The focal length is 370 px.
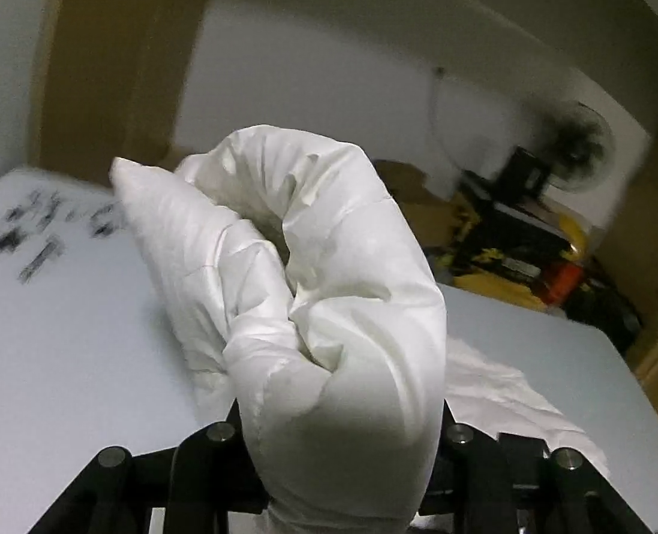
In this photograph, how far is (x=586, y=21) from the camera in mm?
1404

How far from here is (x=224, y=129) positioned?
5.797ft

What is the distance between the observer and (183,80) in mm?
1595

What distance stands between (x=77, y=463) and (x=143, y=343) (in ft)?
0.534

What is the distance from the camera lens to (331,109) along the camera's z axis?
176.3 centimetres

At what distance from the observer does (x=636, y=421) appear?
0.510 meters

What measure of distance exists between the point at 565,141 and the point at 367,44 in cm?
115.7

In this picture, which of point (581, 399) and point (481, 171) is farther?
point (481, 171)

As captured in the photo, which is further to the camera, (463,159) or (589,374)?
(463,159)

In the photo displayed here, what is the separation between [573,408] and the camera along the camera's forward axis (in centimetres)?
48.5

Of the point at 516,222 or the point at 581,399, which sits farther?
the point at 516,222

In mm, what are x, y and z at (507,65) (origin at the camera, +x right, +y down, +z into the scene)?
(955, -1104, 1622)

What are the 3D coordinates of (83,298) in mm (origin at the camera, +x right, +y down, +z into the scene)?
(-300, 38, 379)

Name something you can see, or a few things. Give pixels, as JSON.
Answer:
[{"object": "tabletop", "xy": [0, 356]}, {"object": "bunched white garment", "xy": [336, 344]}]

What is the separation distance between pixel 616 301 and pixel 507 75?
1430 millimetres

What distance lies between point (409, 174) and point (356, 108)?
435 millimetres

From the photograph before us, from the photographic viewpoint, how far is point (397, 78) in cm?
168.8

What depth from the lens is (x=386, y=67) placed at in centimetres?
165.3
